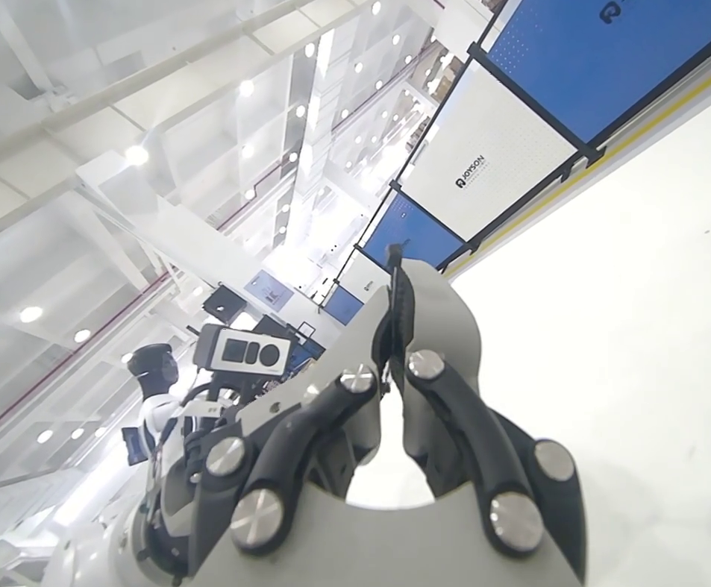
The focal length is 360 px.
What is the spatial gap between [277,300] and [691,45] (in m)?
5.349

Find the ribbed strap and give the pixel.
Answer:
[398,300]

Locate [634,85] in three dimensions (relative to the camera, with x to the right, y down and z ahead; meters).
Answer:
(1.624, -1.206, 1.716)

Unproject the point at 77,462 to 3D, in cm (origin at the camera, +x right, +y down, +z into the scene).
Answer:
(-557.1, 345.2, 766.2)

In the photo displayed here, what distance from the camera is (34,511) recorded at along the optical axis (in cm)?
716.0

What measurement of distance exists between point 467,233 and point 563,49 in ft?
5.473

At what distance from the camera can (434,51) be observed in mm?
7861

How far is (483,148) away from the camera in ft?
8.156

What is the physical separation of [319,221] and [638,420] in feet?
27.087

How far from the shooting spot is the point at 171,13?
5.864 m

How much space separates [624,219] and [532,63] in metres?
2.231

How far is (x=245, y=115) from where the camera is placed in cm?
719.1

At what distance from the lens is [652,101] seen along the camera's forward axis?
172.2 cm

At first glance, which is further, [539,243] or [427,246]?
[427,246]

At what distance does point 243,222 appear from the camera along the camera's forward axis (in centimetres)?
822.7

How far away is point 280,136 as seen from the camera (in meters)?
7.804

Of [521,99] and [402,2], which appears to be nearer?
[521,99]

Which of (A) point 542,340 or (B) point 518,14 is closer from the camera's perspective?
(A) point 542,340
